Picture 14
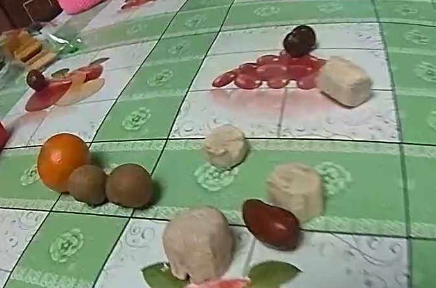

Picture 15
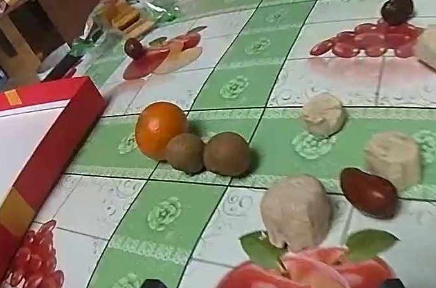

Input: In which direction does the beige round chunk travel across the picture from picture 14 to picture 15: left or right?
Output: Right
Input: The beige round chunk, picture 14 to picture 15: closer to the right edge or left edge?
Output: Right edge
